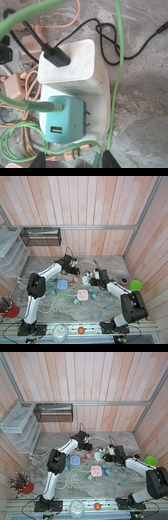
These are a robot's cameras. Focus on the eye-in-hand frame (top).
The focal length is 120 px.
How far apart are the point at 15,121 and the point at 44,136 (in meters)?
0.082

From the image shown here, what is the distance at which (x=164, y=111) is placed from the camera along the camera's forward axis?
14.3 cm

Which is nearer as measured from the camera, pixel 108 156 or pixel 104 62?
pixel 108 156

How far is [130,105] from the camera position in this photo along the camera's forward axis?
0.155 meters

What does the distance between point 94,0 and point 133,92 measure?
15.7 centimetres

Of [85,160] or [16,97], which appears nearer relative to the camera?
[85,160]

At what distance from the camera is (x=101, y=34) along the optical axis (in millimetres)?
180

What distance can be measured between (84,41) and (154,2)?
13.8 centimetres

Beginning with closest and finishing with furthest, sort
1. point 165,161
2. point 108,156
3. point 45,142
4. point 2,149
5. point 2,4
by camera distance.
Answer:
1. point 108,156
2. point 165,161
3. point 45,142
4. point 2,149
5. point 2,4

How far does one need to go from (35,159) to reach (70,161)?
0.105 meters

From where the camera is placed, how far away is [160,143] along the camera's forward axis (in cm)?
13.7

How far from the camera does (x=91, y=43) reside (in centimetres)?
9.3

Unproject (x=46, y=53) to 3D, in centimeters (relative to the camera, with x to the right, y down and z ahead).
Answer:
(-2.7, -2.0, 8.2)

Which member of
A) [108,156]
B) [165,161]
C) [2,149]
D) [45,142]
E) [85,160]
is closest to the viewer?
[108,156]

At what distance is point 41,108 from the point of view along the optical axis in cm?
7.9

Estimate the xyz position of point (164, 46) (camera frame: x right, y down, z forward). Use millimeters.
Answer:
(95, -42, 157)

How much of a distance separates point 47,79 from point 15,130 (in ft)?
0.582

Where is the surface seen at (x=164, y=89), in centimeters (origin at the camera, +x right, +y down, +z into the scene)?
(9.1, 0.6, 14.7)

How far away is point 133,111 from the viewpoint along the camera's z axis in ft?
0.503

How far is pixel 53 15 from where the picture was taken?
23.9 cm

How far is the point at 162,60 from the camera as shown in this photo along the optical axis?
15.5 centimetres

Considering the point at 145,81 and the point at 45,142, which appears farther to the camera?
the point at 45,142

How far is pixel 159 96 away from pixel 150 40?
0.068 meters
